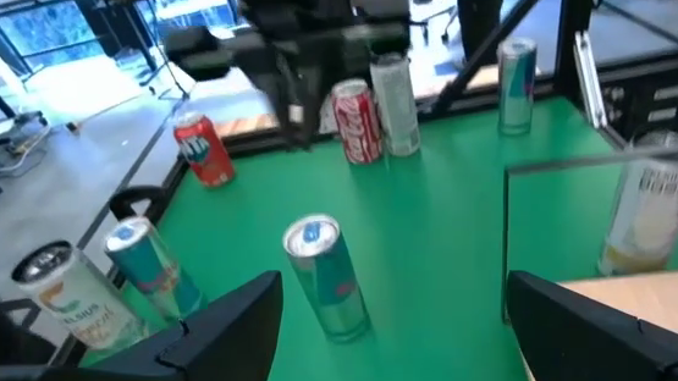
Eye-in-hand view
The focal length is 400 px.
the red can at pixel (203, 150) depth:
66.2 cm
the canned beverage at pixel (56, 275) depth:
35.7 cm
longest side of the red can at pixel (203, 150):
13.1 cm
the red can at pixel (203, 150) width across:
6.5 cm
